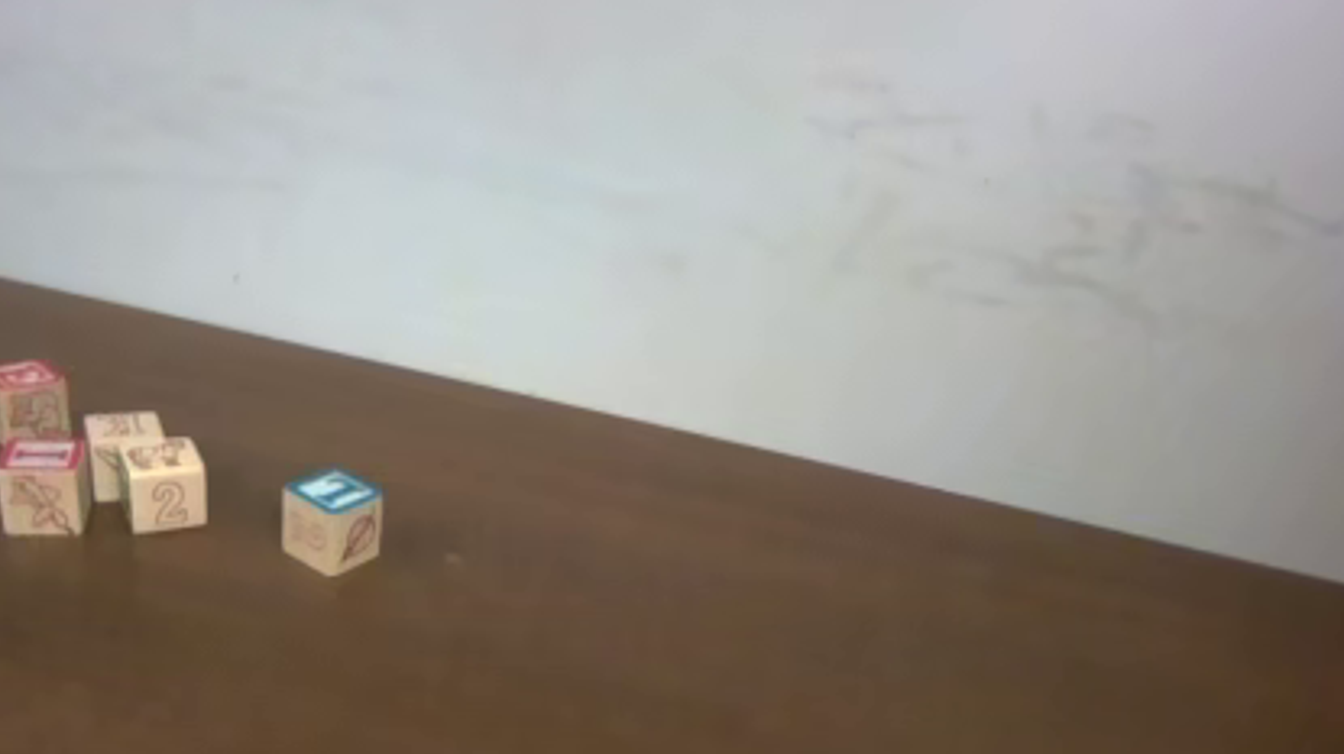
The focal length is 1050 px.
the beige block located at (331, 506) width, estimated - 4.2 centimetres
